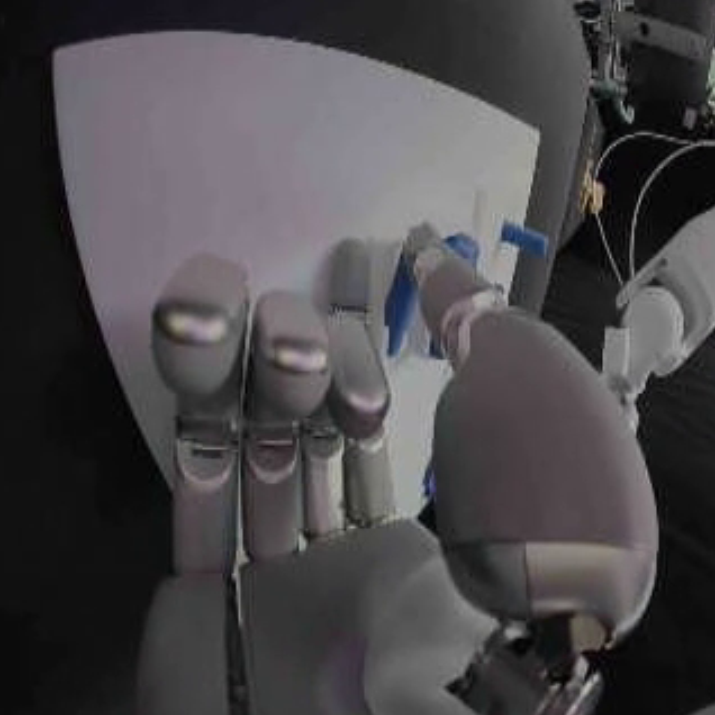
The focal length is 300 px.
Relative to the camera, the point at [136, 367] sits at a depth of 8.3 cm.
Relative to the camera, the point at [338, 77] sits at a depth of 9.6 cm.
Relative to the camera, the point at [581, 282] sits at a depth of 176.8 cm.
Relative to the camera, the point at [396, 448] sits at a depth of 24.4 cm.
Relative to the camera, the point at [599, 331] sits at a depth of 138.1 cm.
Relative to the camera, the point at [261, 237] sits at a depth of 10.2 cm.
